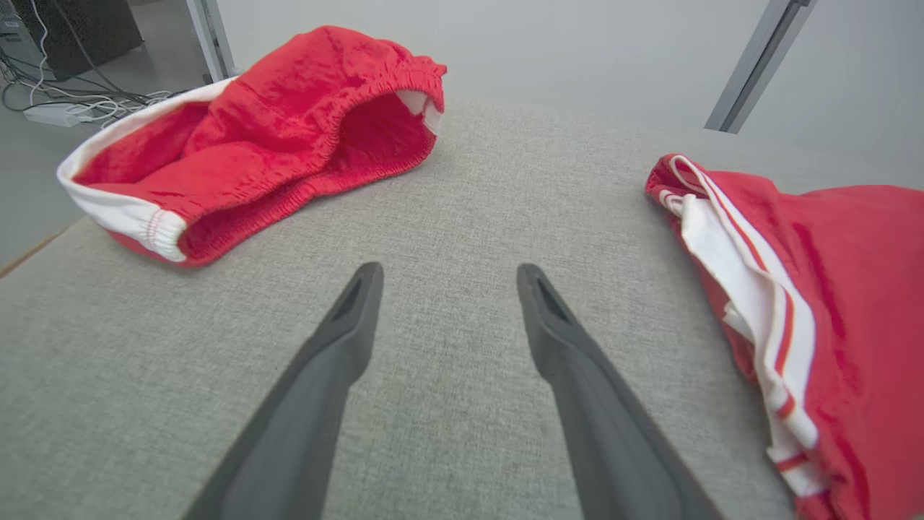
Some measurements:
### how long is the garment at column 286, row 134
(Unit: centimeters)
Somewhere around 19.9 centimeters.

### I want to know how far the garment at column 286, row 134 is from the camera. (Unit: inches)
I'd estimate 9.5 inches.

